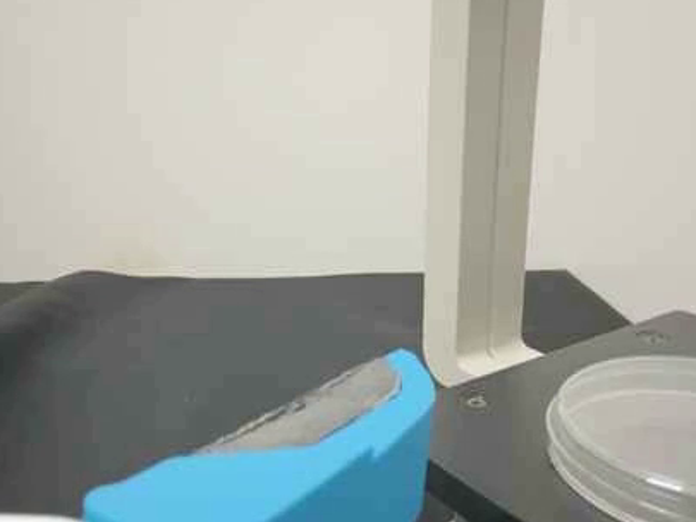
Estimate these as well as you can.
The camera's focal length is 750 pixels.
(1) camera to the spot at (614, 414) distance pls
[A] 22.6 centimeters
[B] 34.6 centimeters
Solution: [A]
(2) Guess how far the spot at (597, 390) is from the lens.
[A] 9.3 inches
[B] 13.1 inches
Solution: [A]
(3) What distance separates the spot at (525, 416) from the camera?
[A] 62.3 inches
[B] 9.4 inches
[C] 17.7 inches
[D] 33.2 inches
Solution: [B]
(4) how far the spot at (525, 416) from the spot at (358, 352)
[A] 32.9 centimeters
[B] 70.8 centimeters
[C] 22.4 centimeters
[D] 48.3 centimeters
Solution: [A]
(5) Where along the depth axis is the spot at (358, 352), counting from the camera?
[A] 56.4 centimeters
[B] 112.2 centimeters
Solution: [A]
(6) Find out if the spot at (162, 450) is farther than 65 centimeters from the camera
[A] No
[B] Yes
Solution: [A]
